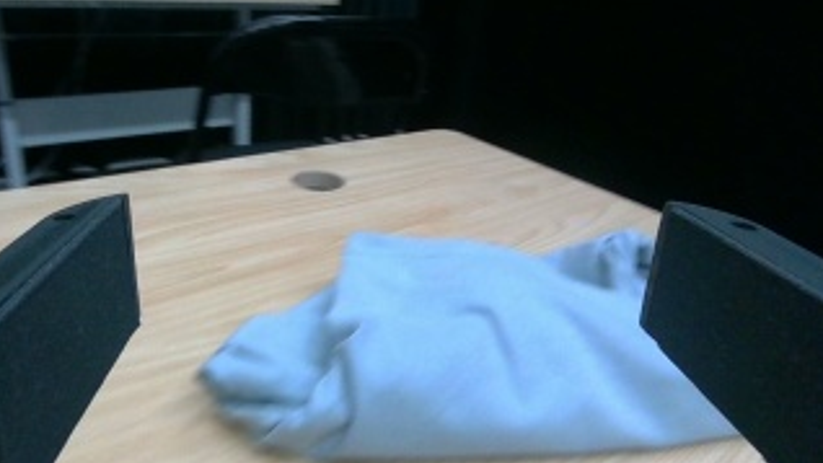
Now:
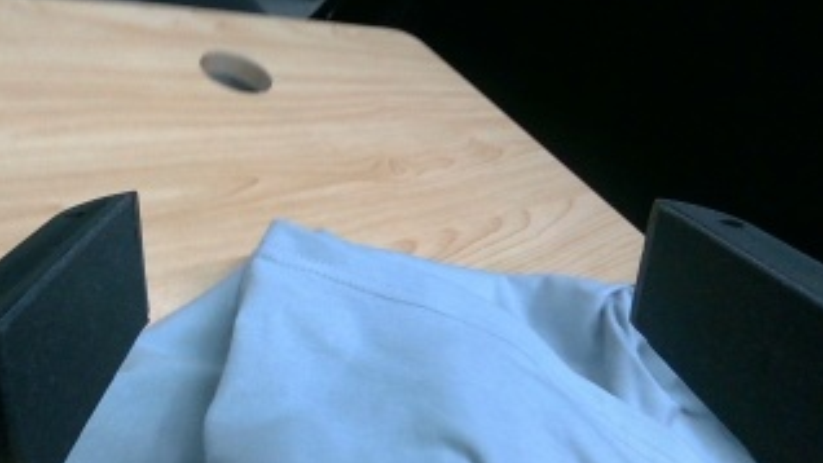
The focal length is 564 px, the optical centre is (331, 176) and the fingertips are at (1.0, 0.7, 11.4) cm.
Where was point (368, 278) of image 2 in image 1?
[422, 251]
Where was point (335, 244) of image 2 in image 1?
[398, 239]
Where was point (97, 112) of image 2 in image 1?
[232, 218]
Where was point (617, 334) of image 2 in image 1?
[611, 262]
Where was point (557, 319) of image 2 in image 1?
[574, 265]
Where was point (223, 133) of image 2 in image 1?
[317, 215]
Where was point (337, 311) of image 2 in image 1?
[399, 271]
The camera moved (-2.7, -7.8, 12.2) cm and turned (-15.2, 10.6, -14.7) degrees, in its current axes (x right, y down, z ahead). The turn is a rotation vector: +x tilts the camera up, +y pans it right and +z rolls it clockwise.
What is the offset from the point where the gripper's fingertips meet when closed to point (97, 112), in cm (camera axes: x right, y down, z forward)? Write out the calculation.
In image 1: (232, 218)
Lens distortion: small
With the camera's turn undone = (232, 218) rotated by (15.2, -10.6, 14.7) degrees = (128, 23)
Parallax in y = 23 - 112 = -89 px
Pixels from centre = 23 - 176 = -153 px
Depth = (focal length · move down - pixels from centre · move ahead) / parallax = (564 · (-7.8) - (-153) · 12.2) / (-89) = (-4399.2 - (-1866.6)) / (-89) = -2532.6 / (-89) = 28.5 cm
Right of the camera = (x - centre x) · depth / focal length = (97 - 331) · 28.5 / 564 = -11.8 cm
Down from the camera = (y - centre y) · depth / focal length = (112 - 176) · 28.5 / 564 = -3.2 cm
Offset = (right, down, depth) - fingertips = (-11.8, -3.2, 28.5) - (1.0, 0.7, 11.4) = (-12.8, -3.9, 17.1) cm
Would the fingertips close on that exact spot? no
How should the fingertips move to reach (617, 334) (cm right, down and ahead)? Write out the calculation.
In image 1: (611, 262)
Lens distortion: small
With the camera's turn undone = (611, 262) rotated by (15.2, -10.6, 14.7) degrees = (478, 162)
Parallax in y = 162 - 334 = -172 px
Pixels from centre = 162 - 176 = -14 px
Depth = (focal length · move down - pixels from centre · move ahead) / parallax = (564 · (-7.8) - (-14) · 12.2) / (-172) = (-4399.2 - (-170.8)) / (-172) = -4228.4 / (-172) = 24.6 cm
Right of the camera ≈ 12.6 cm
Down from the camera ≈ 7.0 cm
Offset = (right, down, depth) - fingertips = (12.6, 7.0, 24.6) - (1.0, 0.7, 11.4) = (11.6, 6.3, 13.2) cm
Would the fingertips close on that exact spot? no
